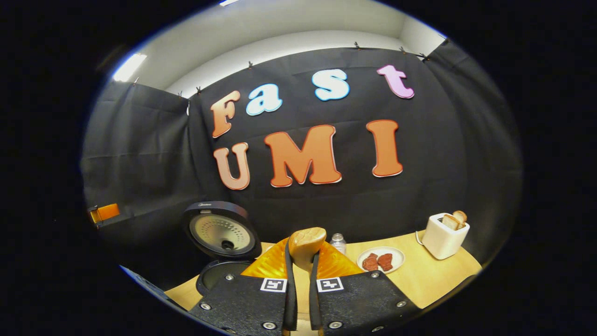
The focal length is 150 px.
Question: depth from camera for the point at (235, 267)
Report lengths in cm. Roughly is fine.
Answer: 35 centimeters

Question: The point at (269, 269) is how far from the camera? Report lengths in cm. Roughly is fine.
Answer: 8 centimeters

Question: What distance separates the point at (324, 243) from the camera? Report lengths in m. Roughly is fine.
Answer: 0.12 meters

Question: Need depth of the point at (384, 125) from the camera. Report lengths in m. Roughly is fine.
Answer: 0.59 meters

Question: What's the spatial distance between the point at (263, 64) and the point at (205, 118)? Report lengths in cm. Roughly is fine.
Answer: 63 centimeters

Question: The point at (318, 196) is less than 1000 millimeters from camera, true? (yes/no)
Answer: yes

